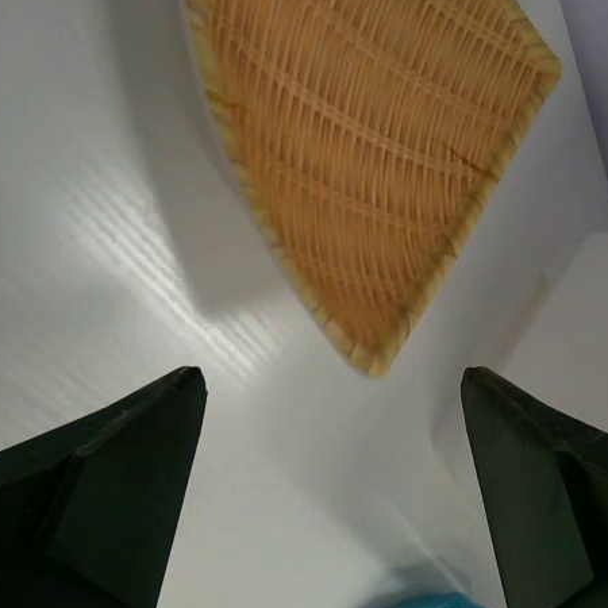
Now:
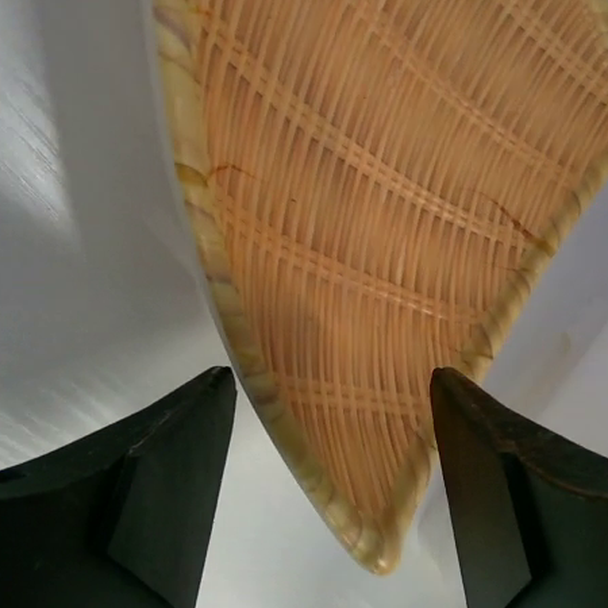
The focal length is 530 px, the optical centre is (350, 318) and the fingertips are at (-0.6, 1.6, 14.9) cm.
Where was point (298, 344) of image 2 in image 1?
[299, 232]
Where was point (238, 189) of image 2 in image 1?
[246, 122]
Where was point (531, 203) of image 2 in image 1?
[474, 144]
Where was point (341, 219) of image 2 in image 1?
[322, 155]
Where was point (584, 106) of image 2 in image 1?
[504, 66]
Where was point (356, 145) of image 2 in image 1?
[327, 103]
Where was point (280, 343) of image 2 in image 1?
[285, 228]
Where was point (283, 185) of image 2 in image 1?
[276, 126]
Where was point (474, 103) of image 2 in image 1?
[416, 71]
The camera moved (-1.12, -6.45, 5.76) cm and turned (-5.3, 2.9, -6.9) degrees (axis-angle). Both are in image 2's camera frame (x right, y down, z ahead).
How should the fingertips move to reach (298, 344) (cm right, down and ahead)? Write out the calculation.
Same point in image 1: (299, 232)
Lens distortion: small
Corrected for the turn = (299, 232) rotated by (5.3, -2.9, 6.9) degrees = (285, 173)
Shift in y = 173 - 344 = -171 px
Pixels from centre = 173 - 318 = -145 px
Depth = (focal length × move down - pixels from centre × move ahead) / shift = (530 × (-6.45) - (-145) × 5.76) / (-171) = (-3418.5 - (-835.2)) / (-171) = -2583.3 / (-171) = 15.1 cm
Right of the camera = (x - centre x) × depth / focal length = (298 - 350) × 15.1 / 530 = -1.5 cm
Down from the camera = (y - centre y) × depth / focal length = (344 - 318) × 15.1 / 530 = 0.7 cm
Offset = (right, down, depth) - fingertips = (-1.5, 0.7, 15.1) - (-0.6, 1.6, 14.9) = (-0.9, -0.9, 0.2) cm
Would closing now pinch that exact spot? maybe
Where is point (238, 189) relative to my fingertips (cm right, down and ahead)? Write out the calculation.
Same point in image 1: (246, 122)
Lens distortion: small
Corrected for the turn = (246, 122) rotated by (5.3, -2.9, 6.9) degrees = (242, 48)
Shift in y = 48 - 189 = -141 px
Pixels from centre = 48 - 318 = -270 px
Depth = (focal length × move down - pixels from centre × move ahead) / shift = (530 × (-6.45) - (-270) × 5.76) / (-141) = (-3418.5 - (-1555.2)) / (-141) = -1863.3 / (-141) = 13.2 cm
Right of the camera = (x - centre x) × depth / focal length = (238 - 350) × 13.2 / 530 = -2.8 cm
Down from the camera = (y - centre y) × depth / focal length = (189 - 318) × 13.2 / 530 = -3.2 cm
Offset = (right, down, depth) - fingertips = (-2.8, -3.2, 13.2) - (-0.6, 1.6, 14.9) = (-2.2, -4.8, -1.7) cm
Would closing now pinch that exact spot? no
